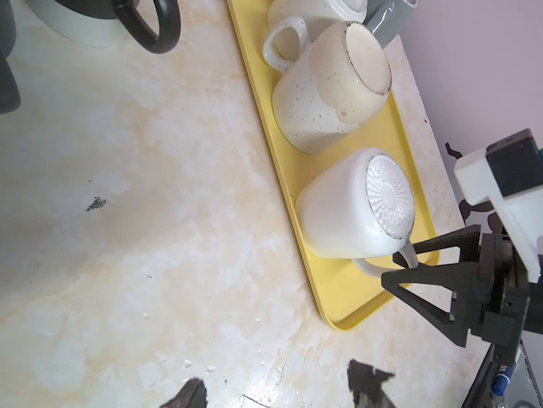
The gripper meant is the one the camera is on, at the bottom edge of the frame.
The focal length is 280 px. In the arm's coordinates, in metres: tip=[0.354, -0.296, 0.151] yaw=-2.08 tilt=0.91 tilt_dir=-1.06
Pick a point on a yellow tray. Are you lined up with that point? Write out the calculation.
Yellow tray: pixel (351, 294)
Going straight down, the gripper lands at: (169, 356)
Error right in the picture ≈ 0.197 m
Error up in the picture ≈ 0.051 m
Picture right, in the arm's axes = (cos(yaw), sin(yaw)) = (cos(-2.08), sin(-2.08)) = (-0.487, -0.873)
Picture up, in the arm's axes = (-sin(yaw), cos(yaw)) = (0.873, -0.487)
Move = error right * picture right + error up * picture up = 0.197 * (-0.487, -0.873) + 0.051 * (0.873, -0.487) = (-0.051, -0.197) m
New position = tip + move = (0.354, -0.296) + (-0.051, -0.197) = (0.303, -0.493) m
Length of the move = sqrt((-0.051)^2 + (-0.197)^2) = 0.203 m
Lined up (within 0.02 m)? 0.203 >= 0.02, so no
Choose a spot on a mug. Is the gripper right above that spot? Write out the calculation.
Mug: pixel (332, 90)
Going straight down, the gripper lands at: (169, 356)
Error right in the picture ≈ 0.097 m
Error up in the picture ≈ 0.205 m
Picture right, in the arm's axes = (cos(yaw), sin(yaw)) = (cos(-2.08), sin(-2.08)) = (-0.487, -0.873)
Picture up, in the arm's axes = (-sin(yaw), cos(yaw)) = (0.873, -0.487)
Move = error right * picture right + error up * picture up = 0.097 * (-0.487, -0.873) + 0.205 * (0.873, -0.487) = (0.132, -0.185) m
New position = tip + move = (0.354, -0.296) + (0.132, -0.185) = (0.486, -0.481) m
Length of the move = sqrt(0.132^2 + (-0.185)^2) = 0.227 m
Lined up (within 0.02 m)? 0.227 >= 0.02, so no
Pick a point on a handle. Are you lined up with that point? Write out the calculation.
Handle: pixel (158, 44)
Going straight down, the gripper lands at: (169, 356)
Error right in the picture ≈ -0.041 m
Error up in the picture ≈ 0.183 m
Picture right, in the arm's axes = (cos(yaw), sin(yaw)) = (cos(-2.08), sin(-2.08)) = (-0.487, -0.873)
Picture up, in the arm's axes = (-sin(yaw), cos(yaw)) = (0.873, -0.487)
Move = error right * picture right + error up * picture up = -0.041 * (-0.487, -0.873) + 0.183 * (0.873, -0.487) = (0.180, -0.053) m
New position = tip + move = (0.354, -0.296) + (0.180, -0.053) = (0.534, -0.349) m
Length of the move = sqrt(0.180^2 + (-0.053)^2) = 0.188 m
Lined up (within 0.02 m)? 0.188 >= 0.02, so no
